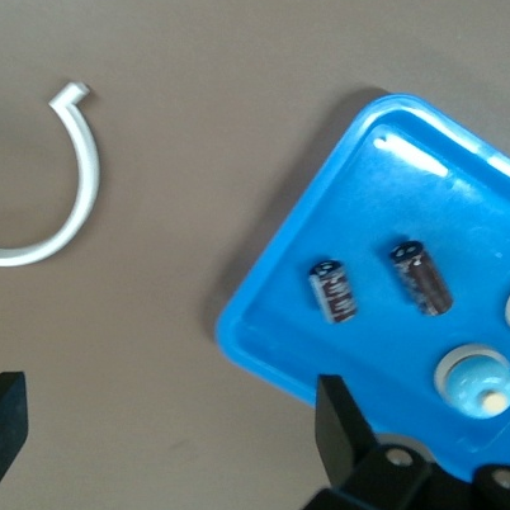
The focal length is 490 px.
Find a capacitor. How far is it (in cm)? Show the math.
Pixel: (331, 289)
Opposite edges: (322, 262), (342, 321)
Size in the image = sqrt((342 - 322)^2 + (321 - 262)^2) = 62 px
Actual size: about 5.2 cm
Distance from the camera = focal length * actual size / size in the image = 490 * 5.2 / 62 = 41.1 cm
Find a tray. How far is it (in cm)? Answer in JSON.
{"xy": [274, 331], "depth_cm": 45.2}
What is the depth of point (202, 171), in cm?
41.4
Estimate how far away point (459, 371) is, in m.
0.43
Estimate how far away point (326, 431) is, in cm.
13.7
